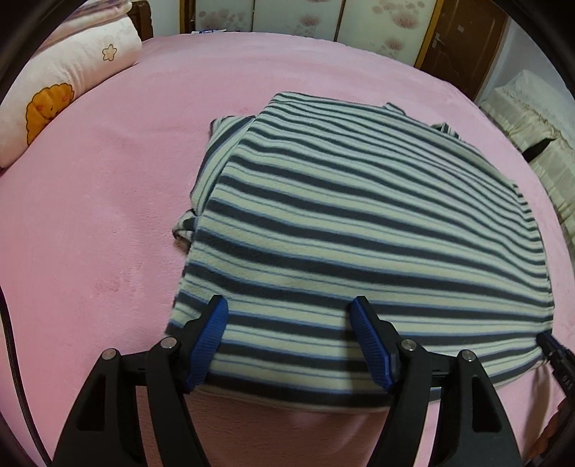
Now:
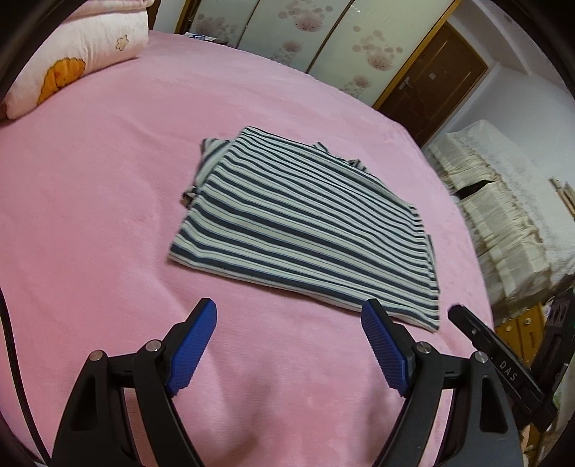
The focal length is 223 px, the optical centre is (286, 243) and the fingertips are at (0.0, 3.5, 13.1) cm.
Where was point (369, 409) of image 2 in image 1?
out of view
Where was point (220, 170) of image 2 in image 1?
[247, 153]
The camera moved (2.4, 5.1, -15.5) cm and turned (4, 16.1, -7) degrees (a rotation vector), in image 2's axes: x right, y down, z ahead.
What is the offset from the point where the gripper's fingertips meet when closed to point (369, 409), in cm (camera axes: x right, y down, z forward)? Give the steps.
Match in image 1: out of view, so can't triangulate
Depth by eye ≈ 20.4 cm
Right of the camera ≈ 10.2 cm
Down from the camera ≈ 20.6 cm
From the fingertips = (right, down, depth) − fingertips = (10.2, 20.6, 20.4) − (0.0, 3.5, 13.1) = (10.2, 17.1, 7.3) cm
Is that point where the fingertips would close? no
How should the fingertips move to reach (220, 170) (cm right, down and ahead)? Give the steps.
Match in image 1: (247, 153)
Lens distortion: too large to triangulate
Depth by eye ≈ 30.5 cm
Right of the camera ≈ -9.8 cm
Down from the camera ≈ -10.8 cm
From the fingertips = (right, down, depth) − fingertips = (-9.8, -10.8, 30.5) − (0.0, 3.5, 13.1) = (-9.8, -14.3, 17.4) cm
Is that point where the fingertips would close? no
